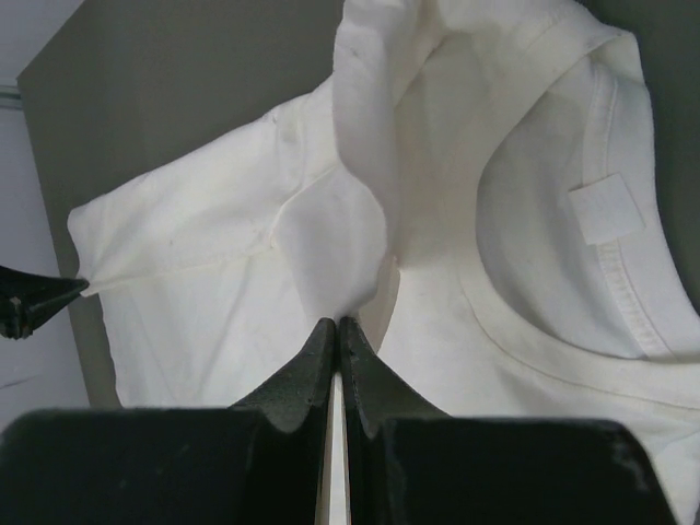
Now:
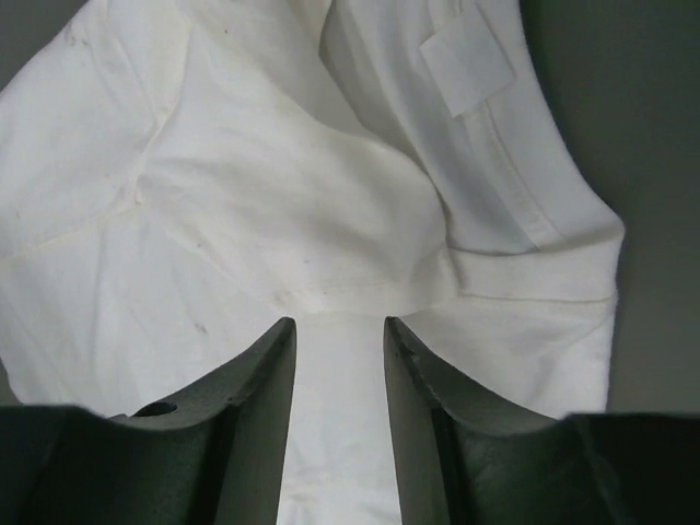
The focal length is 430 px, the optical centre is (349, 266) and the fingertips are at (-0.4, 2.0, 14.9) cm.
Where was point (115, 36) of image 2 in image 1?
[300, 120]
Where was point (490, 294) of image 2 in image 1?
[600, 387]
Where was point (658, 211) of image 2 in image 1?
out of view
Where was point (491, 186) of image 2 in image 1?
[612, 302]
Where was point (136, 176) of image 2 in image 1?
[273, 224]
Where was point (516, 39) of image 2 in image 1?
[649, 202]
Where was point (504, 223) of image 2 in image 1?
[620, 332]
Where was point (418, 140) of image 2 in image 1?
[555, 257]
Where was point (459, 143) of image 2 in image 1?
[589, 264]
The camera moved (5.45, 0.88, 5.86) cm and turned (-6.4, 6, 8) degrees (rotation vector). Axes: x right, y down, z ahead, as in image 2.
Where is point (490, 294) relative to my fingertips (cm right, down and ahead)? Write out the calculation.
Same point in image 1: (600, 387)
Lens distortion: small
Corrected for the turn = (600, 387) rotated by (6.4, -6, -8) degrees = (549, 301)
Parallax in x = 549 - 490 = 59 px
Pixels from centre = 549 - 349 = 200 px
Depth = (focal length * move right - pixels from centre * move ahead) / parallax = (430 * 5.45 - 200 * 5.86) / 59 = (2343.5 - 1172) / 59 = 1171.5 / 59 = 19.9 cm
Right of the camera = (x - centre x) * depth / focal length = (490 - 349) * 19.9 / 430 = 6.5 cm
Down from the camera = (y - centre y) * depth / focal length = (294 - 266) * 19.9 / 430 = 1.3 cm
From the fingertips = (right, down, depth) - fingertips = (6.5, 1.3, 19.9) - (-0.4, 2.0, 14.9) = (6.9, -0.7, 5.0) cm
Between the fingers? no
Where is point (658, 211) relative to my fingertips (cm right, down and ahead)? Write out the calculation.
Same point in image 1: out of view, so can't triangulate
Depth by eye ≈ 15.0 cm
Right of the camera = (x - centre x) * depth / focal length = (658 - 349) * 15.0 / 430 = 10.8 cm
Down from the camera = (y - centre y) * depth / focal length = (211 - 266) * 15.0 / 430 = -1.9 cm
From the fingertips = (right, down, depth) - fingertips = (10.8, -1.9, 15.0) - (-0.4, 2.0, 14.9) = (11.2, -3.9, 0.1) cm
Between the fingers? no
